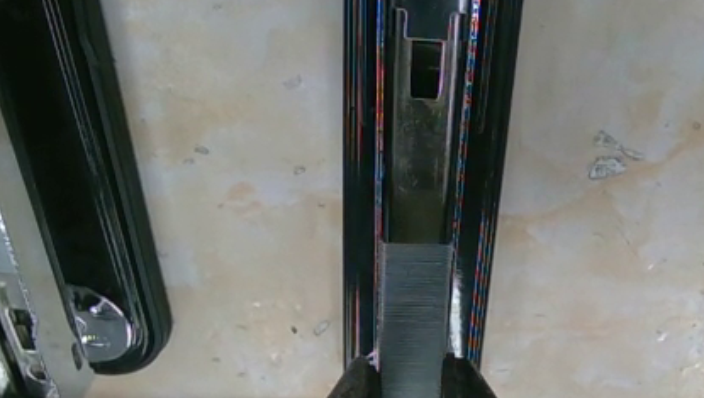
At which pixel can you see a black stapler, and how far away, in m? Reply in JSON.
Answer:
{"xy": [421, 61], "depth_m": 0.125}

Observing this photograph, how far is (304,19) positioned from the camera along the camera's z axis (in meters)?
0.15

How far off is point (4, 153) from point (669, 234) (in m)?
0.14

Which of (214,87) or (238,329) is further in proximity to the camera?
(238,329)

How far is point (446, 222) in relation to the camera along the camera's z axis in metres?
0.14

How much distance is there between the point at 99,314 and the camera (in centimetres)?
19.2

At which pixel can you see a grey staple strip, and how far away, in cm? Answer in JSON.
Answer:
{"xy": [416, 322], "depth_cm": 13.4}

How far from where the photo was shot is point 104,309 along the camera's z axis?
0.19m

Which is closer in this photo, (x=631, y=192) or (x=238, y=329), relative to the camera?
(x=631, y=192)

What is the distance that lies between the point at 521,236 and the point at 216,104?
0.244ft

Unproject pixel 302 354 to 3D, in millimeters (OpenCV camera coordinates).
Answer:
(-13, 44, 204)

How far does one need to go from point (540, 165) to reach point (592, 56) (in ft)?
0.09

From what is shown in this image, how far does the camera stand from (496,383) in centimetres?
19.9

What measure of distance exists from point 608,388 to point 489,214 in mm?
81

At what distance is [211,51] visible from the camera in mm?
157

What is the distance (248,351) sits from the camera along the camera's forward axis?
0.678ft

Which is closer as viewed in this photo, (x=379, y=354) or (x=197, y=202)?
(x=379, y=354)

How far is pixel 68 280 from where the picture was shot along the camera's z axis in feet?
0.61

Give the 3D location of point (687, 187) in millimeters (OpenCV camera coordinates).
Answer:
(74, -3, 155)
